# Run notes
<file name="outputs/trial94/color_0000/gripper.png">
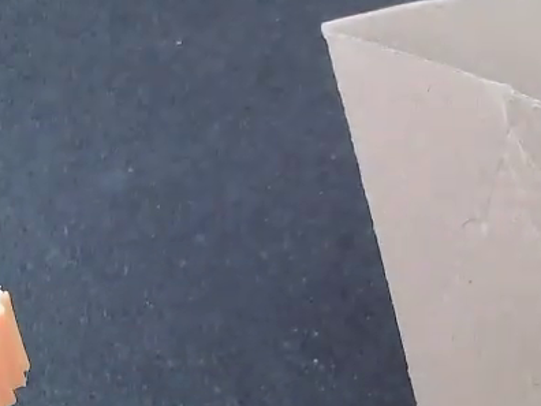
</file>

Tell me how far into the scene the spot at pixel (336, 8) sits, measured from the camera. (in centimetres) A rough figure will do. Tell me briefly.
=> Around 35 cm.
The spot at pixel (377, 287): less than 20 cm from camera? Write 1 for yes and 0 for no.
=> 0
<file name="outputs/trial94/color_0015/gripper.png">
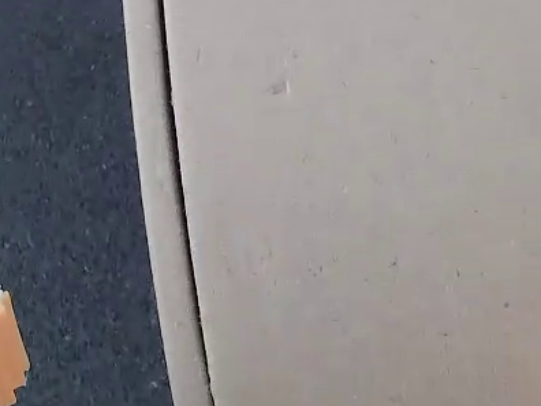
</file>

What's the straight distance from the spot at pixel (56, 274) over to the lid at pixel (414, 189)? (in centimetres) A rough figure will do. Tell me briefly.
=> It's about 12 cm.
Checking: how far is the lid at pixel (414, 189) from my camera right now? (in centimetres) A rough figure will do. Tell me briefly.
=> It's about 12 cm away.
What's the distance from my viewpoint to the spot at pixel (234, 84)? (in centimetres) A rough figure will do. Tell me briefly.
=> About 12 cm from the camera.
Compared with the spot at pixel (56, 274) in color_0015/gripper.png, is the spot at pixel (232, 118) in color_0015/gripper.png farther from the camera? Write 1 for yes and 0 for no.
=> 0
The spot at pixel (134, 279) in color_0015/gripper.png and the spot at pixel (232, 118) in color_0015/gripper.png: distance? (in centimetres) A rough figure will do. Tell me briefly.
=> Somewhere around 9 cm.
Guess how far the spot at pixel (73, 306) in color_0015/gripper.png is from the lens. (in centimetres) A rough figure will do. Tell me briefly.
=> The spot at pixel (73, 306) in color_0015/gripper.png sits about 20 cm away.
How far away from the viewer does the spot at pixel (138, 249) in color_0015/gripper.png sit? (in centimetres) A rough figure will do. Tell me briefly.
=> It's roughly 20 cm from the lens.
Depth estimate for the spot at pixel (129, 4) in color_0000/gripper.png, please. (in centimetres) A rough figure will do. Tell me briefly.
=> The depth is 34 cm.
